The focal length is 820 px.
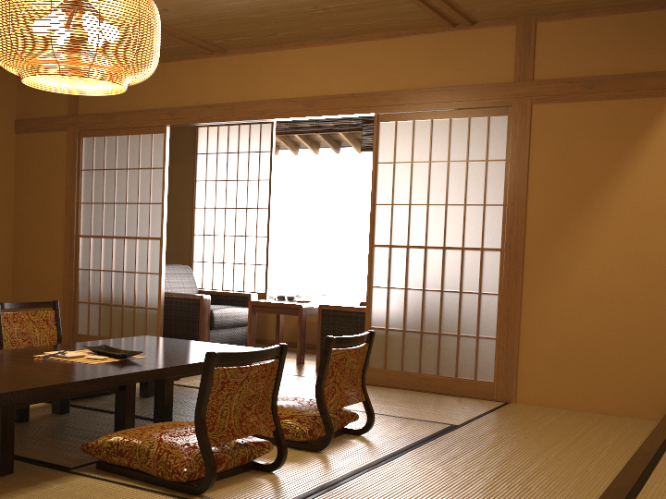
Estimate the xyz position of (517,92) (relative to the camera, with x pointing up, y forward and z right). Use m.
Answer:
(1.01, 5.42, 1.19)

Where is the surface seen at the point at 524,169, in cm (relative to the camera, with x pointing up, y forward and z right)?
(51, 539, 123)

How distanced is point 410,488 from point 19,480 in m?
1.53

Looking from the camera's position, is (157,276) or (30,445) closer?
(30,445)

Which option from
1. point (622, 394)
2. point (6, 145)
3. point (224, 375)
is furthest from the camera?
point (6, 145)

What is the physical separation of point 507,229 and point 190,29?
2.66m

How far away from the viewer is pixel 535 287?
5347mm

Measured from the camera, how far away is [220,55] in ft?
21.5

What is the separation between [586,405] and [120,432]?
3.10 m

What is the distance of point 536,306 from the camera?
5.34m

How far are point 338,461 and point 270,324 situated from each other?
4.67 metres

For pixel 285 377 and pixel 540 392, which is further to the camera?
pixel 285 377

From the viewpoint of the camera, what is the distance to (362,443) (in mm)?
4006

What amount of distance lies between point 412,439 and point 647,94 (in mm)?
2570

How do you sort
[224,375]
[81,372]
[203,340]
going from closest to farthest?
[224,375] < [81,372] < [203,340]

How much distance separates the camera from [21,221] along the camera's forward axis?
758 cm

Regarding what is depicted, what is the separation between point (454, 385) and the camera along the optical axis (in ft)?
18.4

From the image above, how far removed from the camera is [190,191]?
877 cm

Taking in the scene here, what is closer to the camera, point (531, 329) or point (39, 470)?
point (39, 470)

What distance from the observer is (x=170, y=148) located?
29.2ft

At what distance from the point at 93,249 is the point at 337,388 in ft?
25.4

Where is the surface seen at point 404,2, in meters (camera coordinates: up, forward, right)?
(1.53, 5.19, 0.44)

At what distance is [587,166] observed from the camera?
5219mm
